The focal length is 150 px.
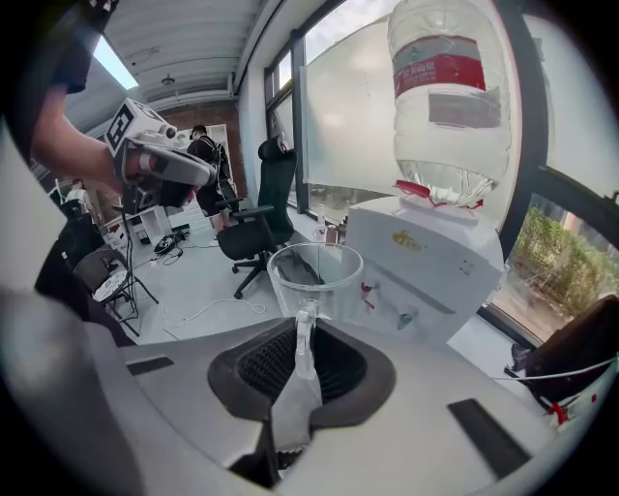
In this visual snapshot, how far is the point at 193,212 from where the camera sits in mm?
2196

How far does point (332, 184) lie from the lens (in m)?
1.274

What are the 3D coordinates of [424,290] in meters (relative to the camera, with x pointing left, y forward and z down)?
(-0.200, 0.212, 0.080)

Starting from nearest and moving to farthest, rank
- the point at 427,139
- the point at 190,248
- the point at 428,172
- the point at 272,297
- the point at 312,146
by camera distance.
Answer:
the point at 427,139
the point at 428,172
the point at 272,297
the point at 312,146
the point at 190,248

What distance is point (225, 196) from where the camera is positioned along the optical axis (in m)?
1.686

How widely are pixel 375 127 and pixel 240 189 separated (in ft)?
9.874

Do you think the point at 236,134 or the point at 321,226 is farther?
the point at 236,134

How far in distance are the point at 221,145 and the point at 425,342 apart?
2.326 m

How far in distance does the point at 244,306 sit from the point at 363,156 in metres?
1.430

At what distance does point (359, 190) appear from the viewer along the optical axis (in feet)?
3.474

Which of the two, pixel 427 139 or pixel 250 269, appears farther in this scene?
pixel 250 269

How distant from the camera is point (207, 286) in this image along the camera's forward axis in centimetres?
120.2

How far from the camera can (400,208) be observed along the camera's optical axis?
0.856 feet

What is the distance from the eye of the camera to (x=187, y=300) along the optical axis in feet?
3.357

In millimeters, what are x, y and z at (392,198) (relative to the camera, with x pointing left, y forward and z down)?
(-213, 340, -121)

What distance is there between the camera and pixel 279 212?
106.7cm

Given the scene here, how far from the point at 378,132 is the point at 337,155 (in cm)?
41.6
